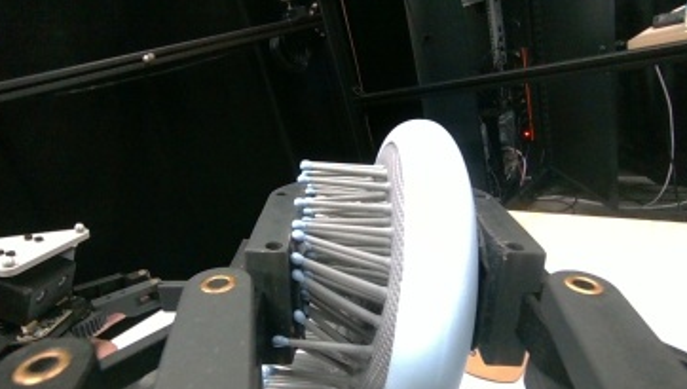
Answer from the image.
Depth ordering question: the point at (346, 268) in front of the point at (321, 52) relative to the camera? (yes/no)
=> yes
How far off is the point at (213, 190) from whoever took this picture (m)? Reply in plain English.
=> It's roughly 1.345 m from the lens.
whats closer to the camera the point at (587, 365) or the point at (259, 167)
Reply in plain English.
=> Closer: the point at (587, 365)
